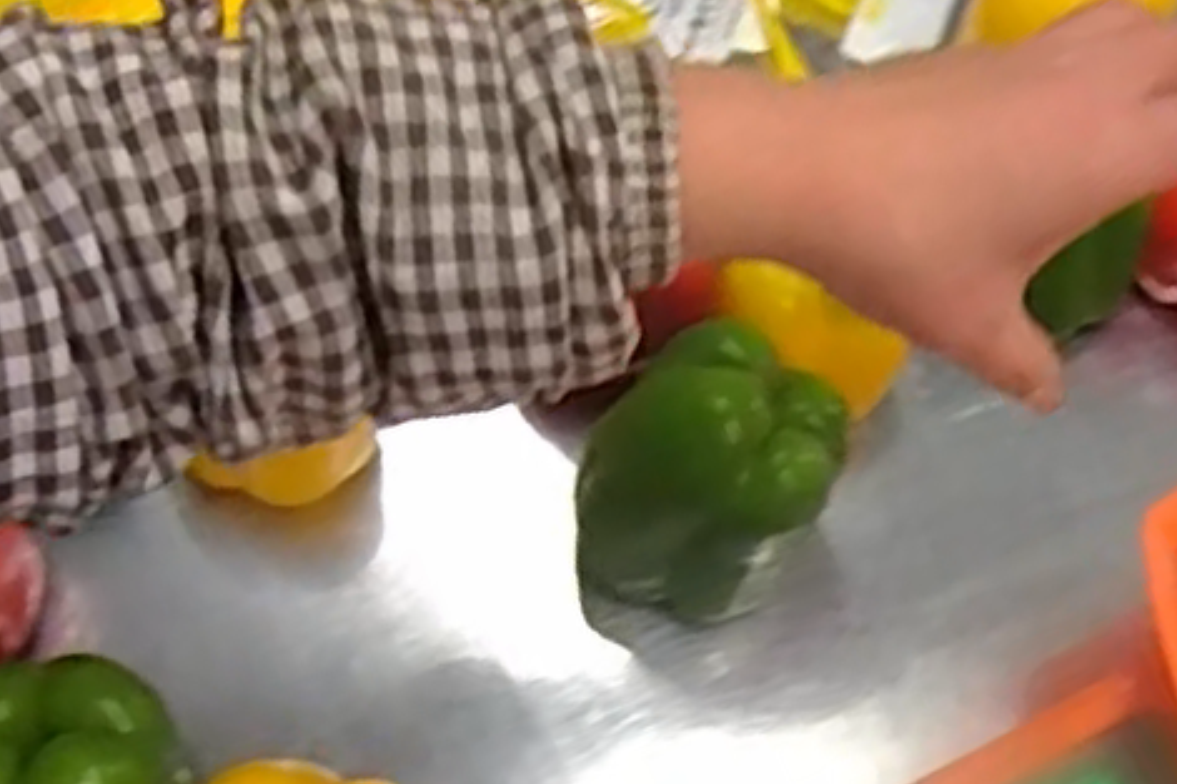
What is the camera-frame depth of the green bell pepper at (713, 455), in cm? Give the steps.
Edge pixels: (803, 370), (596, 619)
Physical size across the view: about 11.9 cm
Apparent size = sqrt((803 - 596)^2 + (619 - 370)^2) = 324 px
Focal length: about 1510 px
Distance = focal length * physical size / apparent size = 1510 * 11.9 / 324 = 55.5 cm
